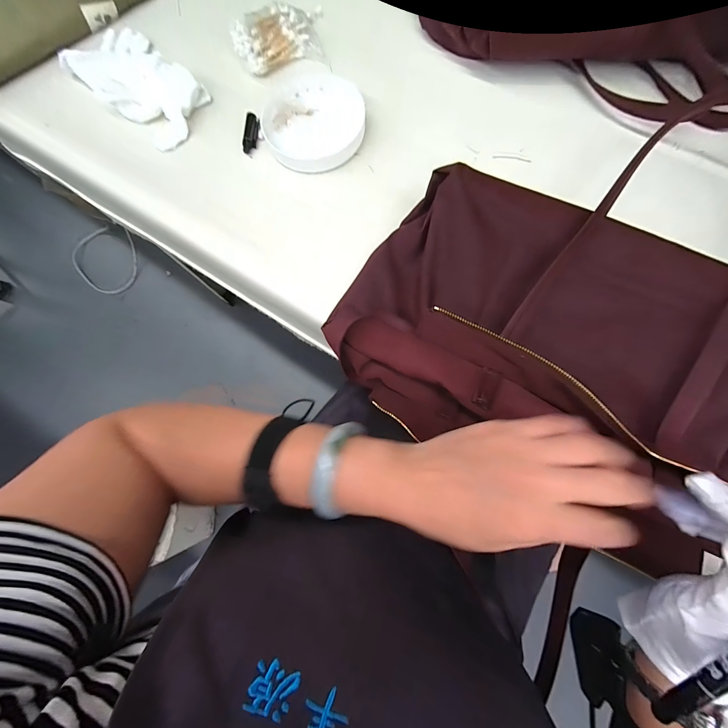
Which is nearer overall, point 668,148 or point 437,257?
point 437,257

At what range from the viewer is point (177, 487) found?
213 millimetres

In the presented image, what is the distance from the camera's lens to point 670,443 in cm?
24.0

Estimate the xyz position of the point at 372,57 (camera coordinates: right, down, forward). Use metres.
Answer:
(0.010, -0.364, 0.376)

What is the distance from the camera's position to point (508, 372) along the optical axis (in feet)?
0.816

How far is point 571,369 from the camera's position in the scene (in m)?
0.277

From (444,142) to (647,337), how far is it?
27.9cm

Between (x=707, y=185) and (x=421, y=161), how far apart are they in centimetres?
29.0

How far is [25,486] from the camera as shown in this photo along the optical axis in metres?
0.186

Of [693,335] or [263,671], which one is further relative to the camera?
[693,335]

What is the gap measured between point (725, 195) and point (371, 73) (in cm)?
39.5

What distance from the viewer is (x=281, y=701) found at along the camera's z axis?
4.49 inches

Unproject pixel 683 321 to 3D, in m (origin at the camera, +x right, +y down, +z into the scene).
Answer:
(0.260, -0.034, 0.257)

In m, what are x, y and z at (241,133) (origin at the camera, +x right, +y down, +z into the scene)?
(-0.139, -0.261, 0.359)

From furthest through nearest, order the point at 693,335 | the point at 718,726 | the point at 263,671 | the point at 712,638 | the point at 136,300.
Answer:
the point at 136,300 → the point at 693,335 → the point at 718,726 → the point at 712,638 → the point at 263,671

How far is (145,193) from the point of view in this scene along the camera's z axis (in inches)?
14.55

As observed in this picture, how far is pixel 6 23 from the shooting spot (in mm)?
442

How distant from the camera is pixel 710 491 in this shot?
163 mm

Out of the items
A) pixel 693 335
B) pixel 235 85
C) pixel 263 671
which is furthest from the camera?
pixel 235 85

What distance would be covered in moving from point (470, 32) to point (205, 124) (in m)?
0.309

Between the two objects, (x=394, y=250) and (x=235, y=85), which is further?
(x=235, y=85)

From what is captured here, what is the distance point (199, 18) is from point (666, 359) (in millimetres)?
665

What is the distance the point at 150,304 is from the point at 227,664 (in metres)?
1.411
